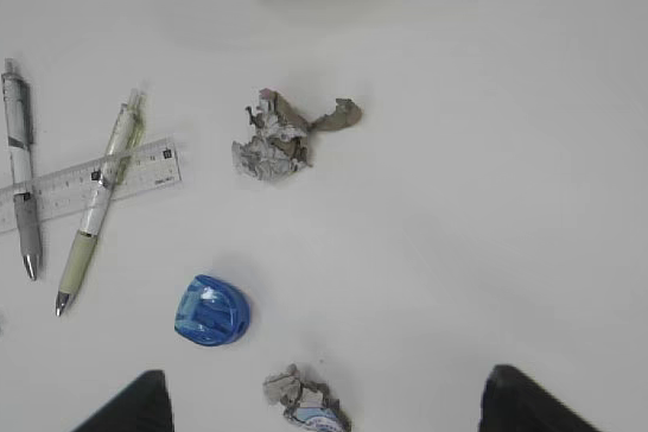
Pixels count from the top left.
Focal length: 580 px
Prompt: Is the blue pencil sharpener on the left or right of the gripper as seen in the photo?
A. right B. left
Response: B.

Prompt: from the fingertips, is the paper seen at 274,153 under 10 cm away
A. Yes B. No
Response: B.

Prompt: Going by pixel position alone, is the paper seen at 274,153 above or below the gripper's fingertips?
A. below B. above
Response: B.

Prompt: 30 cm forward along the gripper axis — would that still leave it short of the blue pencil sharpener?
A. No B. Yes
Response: A.

